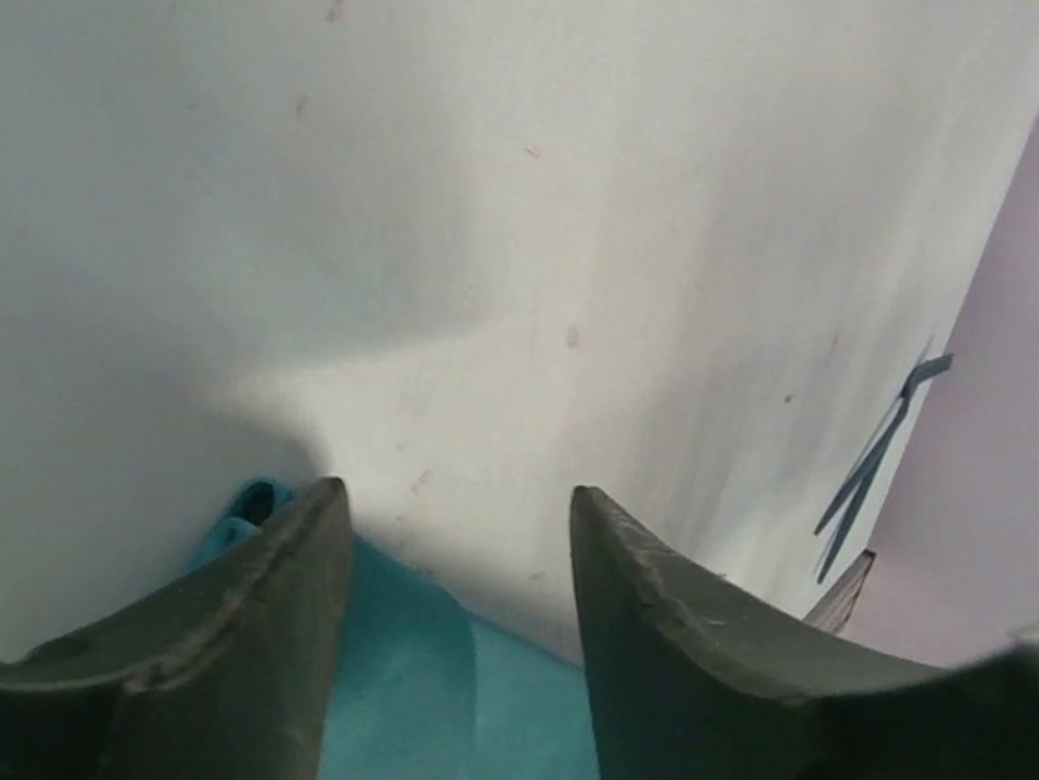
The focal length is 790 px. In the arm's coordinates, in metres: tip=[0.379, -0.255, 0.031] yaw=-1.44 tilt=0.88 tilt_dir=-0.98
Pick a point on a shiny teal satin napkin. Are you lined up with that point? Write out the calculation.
Shiny teal satin napkin: at (456, 760)
Where the gripper would land, going straight down: (379, 461)
Offset right in the picture: about -0.002 m
Offset up in the picture: about -0.073 m
Picture right, in the arm's axes = (cos(yaw), sin(yaw)) = (cos(-1.44), sin(-1.44)) = (0.130, -0.991)
Picture up, in the arm's axes = (-sin(yaw), cos(yaw)) = (0.991, 0.130)
Move = offset right * picture right + offset up * picture up = -0.002 * (0.130, -0.991) + (-0.073) * (0.991, 0.130) = (-0.073, -0.008) m
New position = tip + move = (0.379, -0.255) + (-0.073, -0.008) = (0.306, -0.263) m
Distance to move = sqrt((-0.073)^2 + (-0.008)^2) = 0.073 m
Lined up (within 0.02 m)? 0.073 >= 0.02, so no
